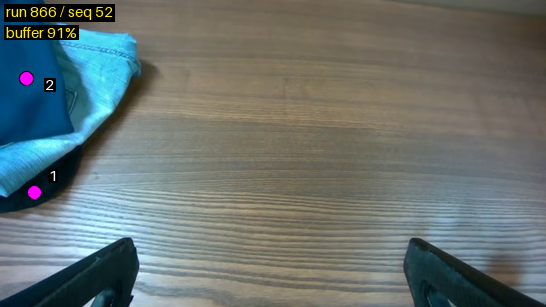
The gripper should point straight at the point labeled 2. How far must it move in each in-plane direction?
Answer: 29.2 cm left, 1.1 cm up.
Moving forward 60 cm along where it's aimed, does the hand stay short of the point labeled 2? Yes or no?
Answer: No.
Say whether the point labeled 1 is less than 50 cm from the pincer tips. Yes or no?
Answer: Yes.
